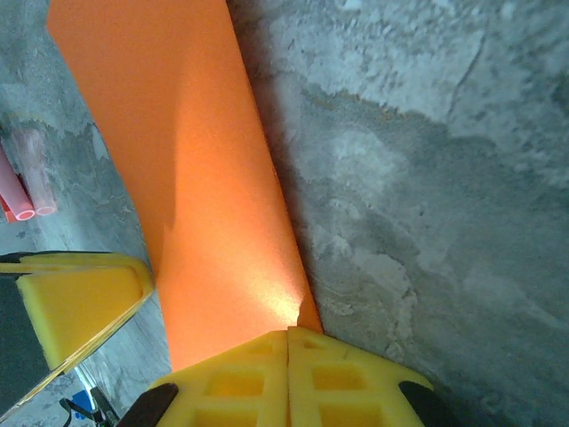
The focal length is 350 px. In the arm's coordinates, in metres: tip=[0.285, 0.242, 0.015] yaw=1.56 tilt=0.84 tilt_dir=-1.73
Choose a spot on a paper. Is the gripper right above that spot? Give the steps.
Paper: pixel (188, 170)
Where the gripper would land: (296, 341)
Gap right in the image: about -0.043 m
Gap up in the image: about 0.043 m
Image right, in the arm's axes = (cos(yaw), sin(yaw)) = (cos(1.56), sin(1.56)) = (0.011, 1.000)
Image up, in the arm's axes = (-sin(yaw), cos(yaw)) = (-1.000, 0.011)
Move = gap right * image right + gap up * image up = -0.043 * (0.011, 1.000) + 0.043 * (-1.000, 0.011) = (-0.043, -0.043) m
New position = tip + move = (0.285, 0.242) + (-0.043, -0.043) = (0.242, 0.199) m
Distance to move = sqrt((-0.043)^2 + (-0.043)^2) = 0.061 m
Lined up (within 0.02 m)? 0.061 >= 0.02, so no
